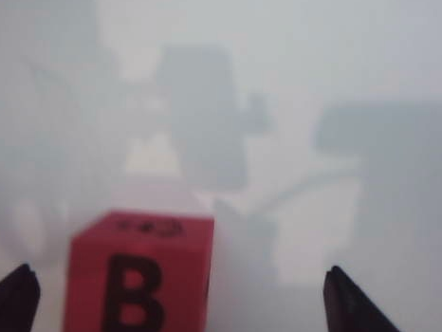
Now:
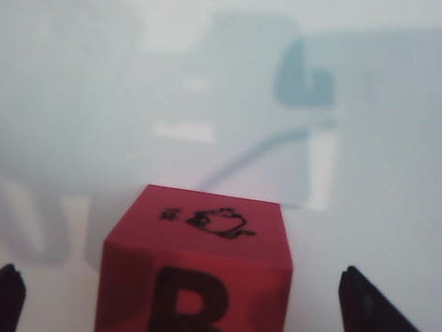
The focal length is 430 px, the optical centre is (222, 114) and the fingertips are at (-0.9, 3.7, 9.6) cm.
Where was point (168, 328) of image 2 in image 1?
[118, 300]
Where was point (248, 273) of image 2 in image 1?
[175, 254]
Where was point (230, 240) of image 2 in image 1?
[166, 237]
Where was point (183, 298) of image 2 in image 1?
[130, 276]
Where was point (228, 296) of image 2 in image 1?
[161, 273]
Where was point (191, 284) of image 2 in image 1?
[135, 264]
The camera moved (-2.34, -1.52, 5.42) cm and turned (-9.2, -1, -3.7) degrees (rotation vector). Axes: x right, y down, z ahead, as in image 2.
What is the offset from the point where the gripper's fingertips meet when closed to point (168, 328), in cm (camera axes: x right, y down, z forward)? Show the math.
In image 1: (118, 300)
Lens distortion: small
With the camera's turn undone = (118, 300) rotated by (9.2, 1, 3.7) degrees = (122, 216)
Disparity in y = 216 - 328 = -112 px
Pixels from centre = 216 - 114 = 102 px
Depth = (focal length * move down - pixels from centre * move ahead) / disparity = (430 * (-1.52) - 102 * 5.42) / (-112) = (-653.6 - 552.84) / (-112) = -1206.44 / (-112) = 10.8 cm
Right of the camera = (x - centre x) * depth / focal length = (168 - 222) * 10.8 / 430 = -1.4 cm
Down from the camera = (y - centre y) * depth / focal length = (328 - 114) * 10.8 / 430 = 5.4 cm
From the fingertips = (right, down, depth) - fingertips = (-1.4, 5.4, 10.8) - (-0.9, 3.7, 9.6) = (-0.5, 1.7, 1.2) cm
Between the fingers? no
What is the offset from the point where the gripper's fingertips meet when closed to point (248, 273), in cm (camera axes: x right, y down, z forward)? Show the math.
In image 1: (175, 254)
Lens distortion: small
With the camera's turn undone = (175, 254) rotated by (9.2, 1, 3.7) degrees = (178, 178)
Disparity in y = 178 - 273 = -95 px
Pixels from centre = 178 - 114 = 64 px
Depth = (focal length * move down - pixels from centre * move ahead) / disparity = (430 * (-1.52) - 64 * 5.42) / (-95) = (-653.6 - 346.88) / (-95) = -1000.48 / (-95) = 10.5 cm
Right of the camera = (x - centre x) * depth / focal length = (248 - 222) * 10.5 / 430 = 0.6 cm
Down from the camera = (y - centre y) * depth / focal length = (273 - 114) * 10.5 / 430 = 3.9 cm
From the fingertips = (right, down, depth) - fingertips = (0.6, 3.9, 10.5) - (-0.9, 3.7, 9.6) = (1.5, 0.2, 0.9) cm
Between the fingers? maybe
